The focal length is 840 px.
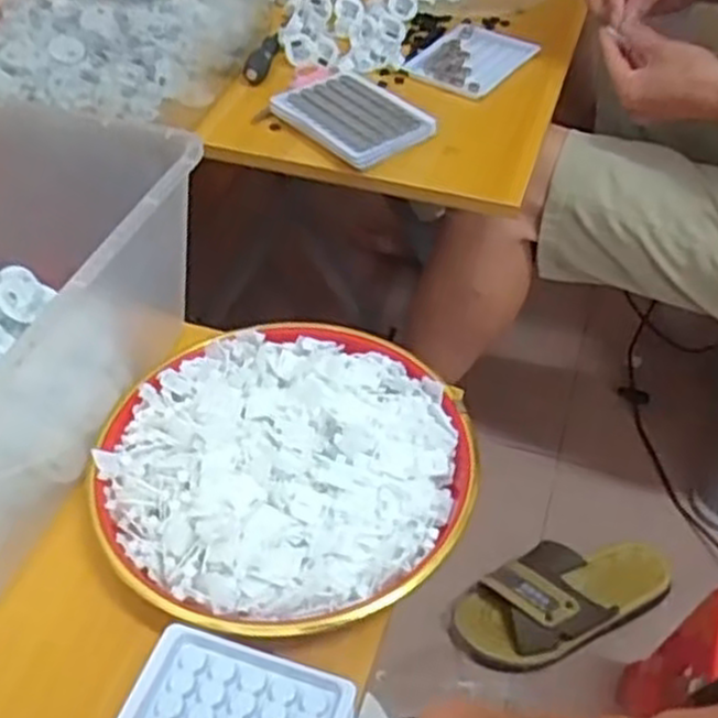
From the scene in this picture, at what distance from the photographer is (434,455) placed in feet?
1.608

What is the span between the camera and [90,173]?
58.5 cm

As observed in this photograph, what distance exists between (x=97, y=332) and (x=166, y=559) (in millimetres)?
181

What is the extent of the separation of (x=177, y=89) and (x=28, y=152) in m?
0.243

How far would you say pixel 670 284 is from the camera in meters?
0.839

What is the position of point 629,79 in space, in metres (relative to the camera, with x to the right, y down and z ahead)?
(0.239, -0.246, 0.740)

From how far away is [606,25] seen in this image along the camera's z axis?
2.593 ft

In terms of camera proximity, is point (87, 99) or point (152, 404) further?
point (87, 99)

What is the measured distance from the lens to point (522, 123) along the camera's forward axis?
0.816 m

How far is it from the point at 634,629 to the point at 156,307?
0.663 meters

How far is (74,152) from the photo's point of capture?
57.1 centimetres

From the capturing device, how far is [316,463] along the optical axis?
487mm

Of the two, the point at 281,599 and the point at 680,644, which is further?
the point at 680,644

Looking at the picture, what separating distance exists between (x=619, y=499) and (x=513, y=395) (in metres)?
0.201

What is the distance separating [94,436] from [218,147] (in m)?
0.338

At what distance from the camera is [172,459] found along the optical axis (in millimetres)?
479

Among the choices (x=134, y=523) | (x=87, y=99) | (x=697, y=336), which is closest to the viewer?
(x=134, y=523)

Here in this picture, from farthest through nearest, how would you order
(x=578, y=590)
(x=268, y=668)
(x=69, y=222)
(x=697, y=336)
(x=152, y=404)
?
(x=697, y=336) > (x=578, y=590) > (x=69, y=222) > (x=152, y=404) > (x=268, y=668)

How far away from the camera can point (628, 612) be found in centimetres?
93.1

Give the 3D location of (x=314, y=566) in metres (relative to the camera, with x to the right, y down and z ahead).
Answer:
(-0.023, 0.109, 0.443)

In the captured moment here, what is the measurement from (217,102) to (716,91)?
444mm

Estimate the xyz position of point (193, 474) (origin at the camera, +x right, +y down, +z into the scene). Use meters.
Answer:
(-0.092, 0.064, 0.470)

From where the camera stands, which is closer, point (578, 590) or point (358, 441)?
point (358, 441)
